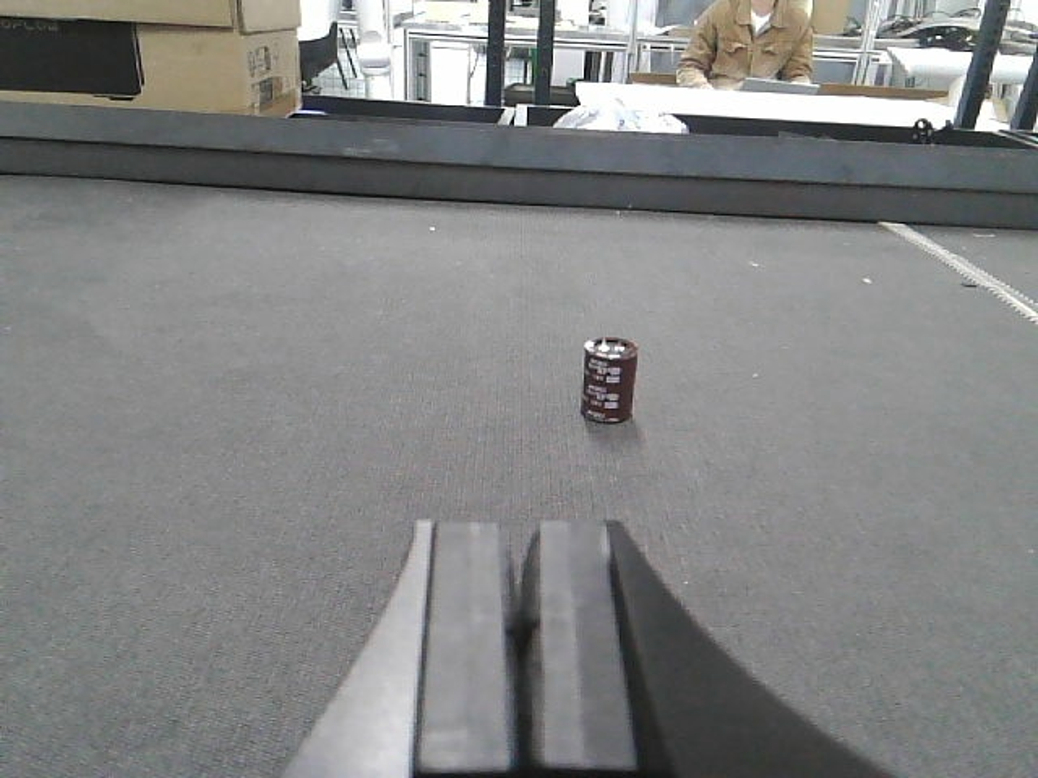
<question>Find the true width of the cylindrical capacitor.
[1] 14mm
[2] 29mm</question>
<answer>[2] 29mm</answer>
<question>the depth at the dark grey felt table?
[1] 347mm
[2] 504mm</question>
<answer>[2] 504mm</answer>
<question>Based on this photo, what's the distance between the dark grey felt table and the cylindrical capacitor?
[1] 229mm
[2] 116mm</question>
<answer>[1] 229mm</answer>
